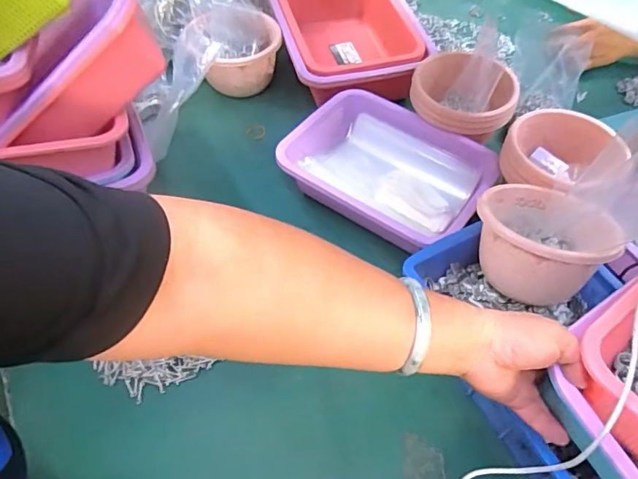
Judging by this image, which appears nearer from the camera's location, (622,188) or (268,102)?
(622,188)

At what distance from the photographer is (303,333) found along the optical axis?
0.28 m

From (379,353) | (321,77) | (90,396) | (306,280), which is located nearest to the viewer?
(306,280)

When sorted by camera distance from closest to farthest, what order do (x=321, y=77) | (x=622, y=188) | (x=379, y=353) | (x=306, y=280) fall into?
(x=306, y=280) → (x=379, y=353) → (x=622, y=188) → (x=321, y=77)

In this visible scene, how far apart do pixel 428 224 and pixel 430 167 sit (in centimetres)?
10.1

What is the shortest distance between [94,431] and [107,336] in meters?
0.34

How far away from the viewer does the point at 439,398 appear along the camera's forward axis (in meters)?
0.49

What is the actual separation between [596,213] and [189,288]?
0.44m

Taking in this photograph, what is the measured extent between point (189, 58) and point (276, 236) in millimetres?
528

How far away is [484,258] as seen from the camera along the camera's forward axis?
1.699 feet

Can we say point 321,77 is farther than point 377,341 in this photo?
Yes

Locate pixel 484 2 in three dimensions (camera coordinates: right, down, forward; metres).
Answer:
(0.357, -0.503, 1.022)

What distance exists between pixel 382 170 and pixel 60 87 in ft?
1.26

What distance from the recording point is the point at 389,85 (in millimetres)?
727

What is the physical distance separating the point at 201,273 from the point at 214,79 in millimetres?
589

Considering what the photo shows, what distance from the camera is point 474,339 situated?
1.046 feet

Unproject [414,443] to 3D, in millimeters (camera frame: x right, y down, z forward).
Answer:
(100, 212, 472)

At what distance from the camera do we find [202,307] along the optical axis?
10.14 inches

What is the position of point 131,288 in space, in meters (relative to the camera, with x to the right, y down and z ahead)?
(-0.087, 0.024, 0.231)

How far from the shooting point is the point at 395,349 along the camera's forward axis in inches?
12.00

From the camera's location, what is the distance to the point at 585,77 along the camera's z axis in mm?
828

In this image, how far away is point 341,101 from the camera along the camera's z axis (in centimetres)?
69.8

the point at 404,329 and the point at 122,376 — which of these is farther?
the point at 122,376
